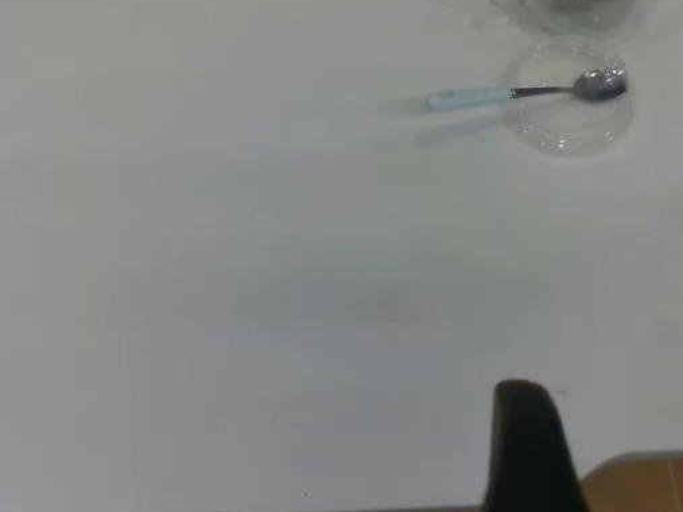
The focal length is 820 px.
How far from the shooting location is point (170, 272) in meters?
0.51

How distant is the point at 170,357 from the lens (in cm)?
48.4

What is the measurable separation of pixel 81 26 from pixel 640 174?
394 millimetres

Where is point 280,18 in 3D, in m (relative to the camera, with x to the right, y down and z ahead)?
(-0.043, -0.168, 0.586)

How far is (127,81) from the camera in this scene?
1.868ft

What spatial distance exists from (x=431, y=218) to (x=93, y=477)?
0.799 ft

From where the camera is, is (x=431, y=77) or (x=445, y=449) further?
(x=431, y=77)

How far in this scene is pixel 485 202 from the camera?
515 millimetres

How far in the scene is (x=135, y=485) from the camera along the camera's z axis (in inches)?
17.92

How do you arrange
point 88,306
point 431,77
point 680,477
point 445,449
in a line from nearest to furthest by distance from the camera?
point 445,449 < point 88,306 < point 431,77 < point 680,477

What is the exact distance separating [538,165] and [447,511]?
8.78 inches

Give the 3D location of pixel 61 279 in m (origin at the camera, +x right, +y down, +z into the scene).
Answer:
(-0.168, 0.014, 0.509)

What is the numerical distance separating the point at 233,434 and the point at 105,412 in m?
0.07

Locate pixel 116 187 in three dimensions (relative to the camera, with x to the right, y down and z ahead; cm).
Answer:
(-14.2, -4.3, 53.4)

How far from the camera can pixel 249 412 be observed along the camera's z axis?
467 millimetres

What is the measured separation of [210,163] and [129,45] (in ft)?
0.38

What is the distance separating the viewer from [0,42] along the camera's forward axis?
58.9 centimetres

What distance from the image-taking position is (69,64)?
0.58m

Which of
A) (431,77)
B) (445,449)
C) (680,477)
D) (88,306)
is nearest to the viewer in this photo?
(445,449)

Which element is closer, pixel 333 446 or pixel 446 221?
pixel 333 446

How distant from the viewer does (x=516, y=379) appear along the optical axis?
465 mm

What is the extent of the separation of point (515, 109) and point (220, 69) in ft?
0.66

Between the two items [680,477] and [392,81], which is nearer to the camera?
[392,81]
